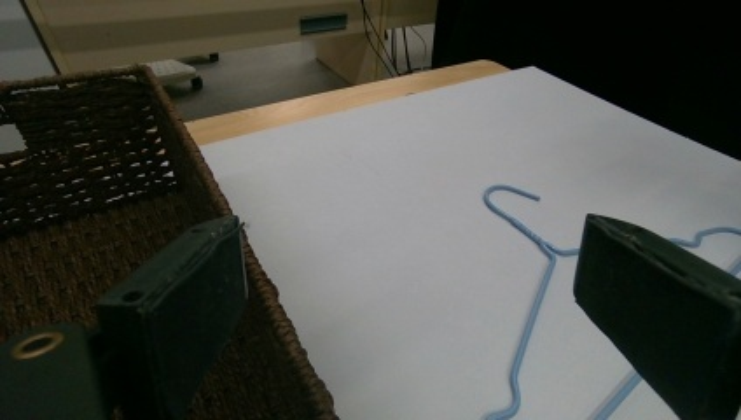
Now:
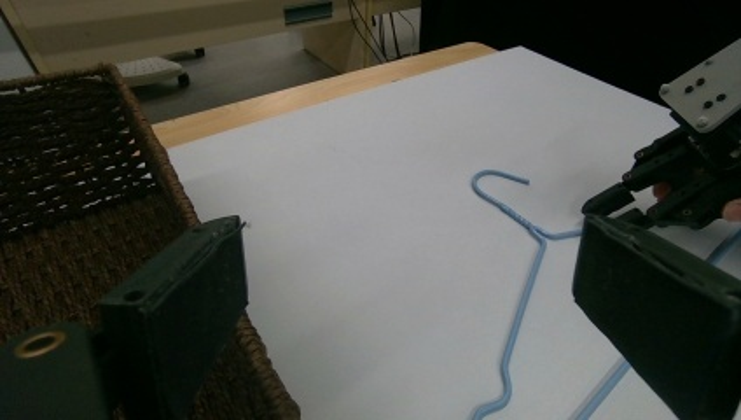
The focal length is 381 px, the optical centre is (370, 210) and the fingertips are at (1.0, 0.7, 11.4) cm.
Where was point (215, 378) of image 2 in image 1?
[232, 373]
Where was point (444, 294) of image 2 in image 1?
[455, 303]
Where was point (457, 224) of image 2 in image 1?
[468, 236]
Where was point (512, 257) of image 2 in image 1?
[522, 270]
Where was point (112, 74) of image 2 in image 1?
[147, 75]
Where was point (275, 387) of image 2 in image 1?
[311, 376]
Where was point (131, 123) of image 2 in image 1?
[163, 122]
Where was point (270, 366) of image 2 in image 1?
[305, 356]
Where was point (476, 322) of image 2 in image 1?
[486, 332]
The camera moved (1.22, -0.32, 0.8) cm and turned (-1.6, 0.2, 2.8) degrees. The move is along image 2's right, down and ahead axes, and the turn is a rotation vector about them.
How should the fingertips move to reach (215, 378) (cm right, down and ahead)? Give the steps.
Match in image 1: (232, 373)
Lens distortion: small
Corrected for the turn = (232, 373) rotated by (1.6, -0.2, -2.8) degrees = (240, 367)
Shift in x = 240 - 215 = 25 px
Pixels from centre = 240 - 370 = -130 px
Depth = (focal length * move right - pixels from centre * move ahead) / shift = (381 * 1.22 - (-130) * 0.8) / 25 = (464.82 - (-104)) / 25 = 568.82 / 25 = 22.8 cm
Right of the camera: about -9.4 cm
Down from the camera: about 10.2 cm
From the fingertips = (right, down, depth) - fingertips = (-9.4, 10.2, 22.8) - (1.0, 0.7, 11.4) = (-10.4, 9.5, 11.4) cm
Between the fingers? no
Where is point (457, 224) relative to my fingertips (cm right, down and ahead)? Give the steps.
Match in image 1: (468, 236)
Lens distortion: small, but the point shifts too little to triangulate reliably
Depth by eye: about 34.2 cm
Right of the camera = (x - centre x) * depth / focal length = (457 - 370) * 34.2 / 381 = 7.8 cm
Down from the camera = (y - centre y) * depth / focal length = (224 - 210) * 34.2 / 381 = 1.3 cm
From the fingertips = (right, down, depth) - fingertips = (7.8, 1.3, 34.2) - (1.0, 0.7, 11.4) = (6.8, 0.6, 22.8) cm
Between the fingers? no
